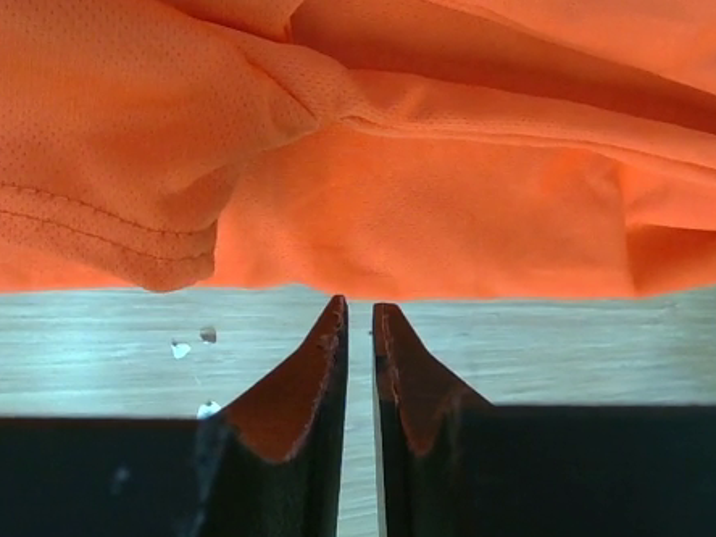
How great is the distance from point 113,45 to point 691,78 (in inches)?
7.01

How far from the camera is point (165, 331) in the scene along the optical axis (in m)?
0.21

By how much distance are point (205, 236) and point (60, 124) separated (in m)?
0.04

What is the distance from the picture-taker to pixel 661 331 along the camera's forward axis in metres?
0.34

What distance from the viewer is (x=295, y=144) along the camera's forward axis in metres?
0.17

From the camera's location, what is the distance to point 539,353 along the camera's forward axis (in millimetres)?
308

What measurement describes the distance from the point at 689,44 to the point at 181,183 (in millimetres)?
161

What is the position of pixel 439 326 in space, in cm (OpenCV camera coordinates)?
(3.4, 2.4, 26.3)

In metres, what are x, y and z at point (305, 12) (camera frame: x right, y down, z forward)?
(-0.012, -0.059, 0.142)

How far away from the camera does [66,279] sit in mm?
169

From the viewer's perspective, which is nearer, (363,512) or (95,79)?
(95,79)

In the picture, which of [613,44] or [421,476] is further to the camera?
[613,44]

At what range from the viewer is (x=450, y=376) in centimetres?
9.5

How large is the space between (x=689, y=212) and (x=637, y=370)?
0.14 metres

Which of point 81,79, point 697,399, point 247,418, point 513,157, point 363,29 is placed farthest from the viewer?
point 697,399

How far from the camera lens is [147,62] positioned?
11.6 centimetres

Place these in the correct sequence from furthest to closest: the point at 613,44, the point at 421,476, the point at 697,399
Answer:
the point at 697,399 → the point at 613,44 → the point at 421,476

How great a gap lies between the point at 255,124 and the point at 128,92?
2.5cm

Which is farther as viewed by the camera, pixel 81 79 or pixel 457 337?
pixel 457 337

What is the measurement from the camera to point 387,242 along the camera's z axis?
19.7 cm

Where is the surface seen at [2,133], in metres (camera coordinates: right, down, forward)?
(-0.070, -0.027, 0.125)

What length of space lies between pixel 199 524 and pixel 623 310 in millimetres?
310

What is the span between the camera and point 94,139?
0.418ft
